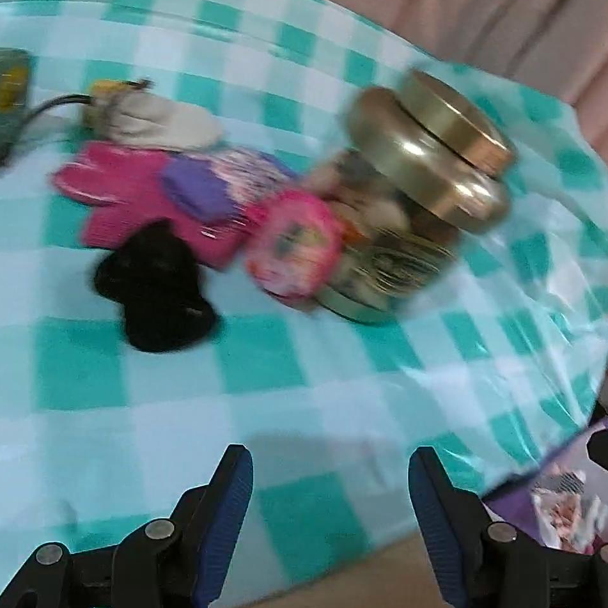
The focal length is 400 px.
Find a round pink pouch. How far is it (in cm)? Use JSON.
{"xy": [293, 242], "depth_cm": 23.7}
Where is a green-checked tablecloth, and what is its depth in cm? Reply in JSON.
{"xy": [15, 382], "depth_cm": 15.8}
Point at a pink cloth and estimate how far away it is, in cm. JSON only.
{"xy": [130, 204], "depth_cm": 23.9}
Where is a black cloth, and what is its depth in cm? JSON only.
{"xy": [156, 287], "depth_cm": 20.2}
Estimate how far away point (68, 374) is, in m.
0.177
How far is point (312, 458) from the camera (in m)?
0.228
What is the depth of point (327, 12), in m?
0.406
